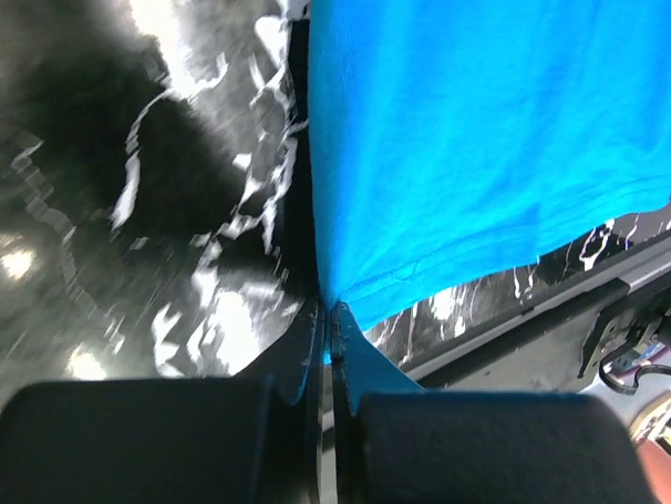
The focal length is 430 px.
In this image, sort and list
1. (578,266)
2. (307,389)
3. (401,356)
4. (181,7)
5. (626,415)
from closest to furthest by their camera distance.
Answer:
1. (307,389)
2. (181,7)
3. (401,356)
4. (578,266)
5. (626,415)

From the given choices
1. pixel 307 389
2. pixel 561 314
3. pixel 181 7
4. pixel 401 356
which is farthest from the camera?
pixel 561 314

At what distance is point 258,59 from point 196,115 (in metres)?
0.021

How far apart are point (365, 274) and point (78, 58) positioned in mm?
104

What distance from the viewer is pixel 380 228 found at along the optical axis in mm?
150

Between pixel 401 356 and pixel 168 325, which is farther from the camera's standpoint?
pixel 401 356

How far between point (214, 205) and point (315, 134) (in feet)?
0.117

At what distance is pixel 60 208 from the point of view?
0.346ft

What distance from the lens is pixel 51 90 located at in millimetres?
93

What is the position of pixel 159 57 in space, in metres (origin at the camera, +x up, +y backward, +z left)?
(0.045, -0.100, 0.041)

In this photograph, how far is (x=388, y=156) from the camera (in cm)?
13.8

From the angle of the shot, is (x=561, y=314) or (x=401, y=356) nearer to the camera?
(x=401, y=356)

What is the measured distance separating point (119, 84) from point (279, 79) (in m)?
0.040

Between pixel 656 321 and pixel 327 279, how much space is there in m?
0.333

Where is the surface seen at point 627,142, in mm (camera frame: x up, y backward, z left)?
(52, -201, -137)

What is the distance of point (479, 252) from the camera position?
18.6 centimetres

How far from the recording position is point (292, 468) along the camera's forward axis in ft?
0.175

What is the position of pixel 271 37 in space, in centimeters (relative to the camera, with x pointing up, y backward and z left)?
(5.4, -10.9, 1.6)

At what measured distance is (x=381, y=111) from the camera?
0.129 m

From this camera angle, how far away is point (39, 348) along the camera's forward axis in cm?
12.1

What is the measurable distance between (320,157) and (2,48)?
0.076 metres

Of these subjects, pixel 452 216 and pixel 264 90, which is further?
pixel 452 216

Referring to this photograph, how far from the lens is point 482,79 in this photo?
0.143 meters
